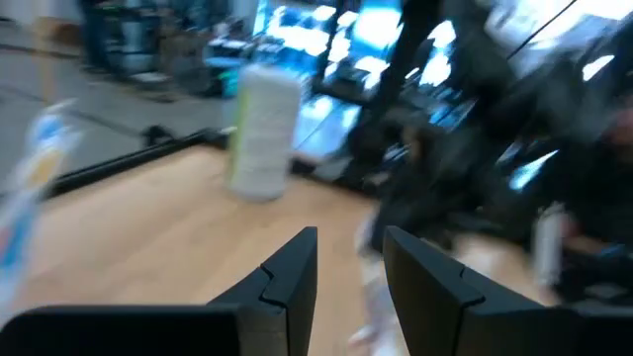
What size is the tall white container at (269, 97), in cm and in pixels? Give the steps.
True size: about 21.6 cm
Opposite edges: (253, 199), (273, 68)
Apparent size = sqrt((273 - 253)^2 + (199 - 68)^2) = 133 px
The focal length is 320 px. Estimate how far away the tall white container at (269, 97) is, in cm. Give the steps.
Distance = focal length * true size / apparent size = 320 * 21.6 / 133 = 52.0 cm
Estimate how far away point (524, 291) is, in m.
0.502
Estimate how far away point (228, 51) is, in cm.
454.1
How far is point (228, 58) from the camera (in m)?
4.564
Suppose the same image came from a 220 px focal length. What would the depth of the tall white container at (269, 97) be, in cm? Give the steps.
Distance = focal length * true size / apparent size = 220 * 21.6 / 133 = 35.7 cm
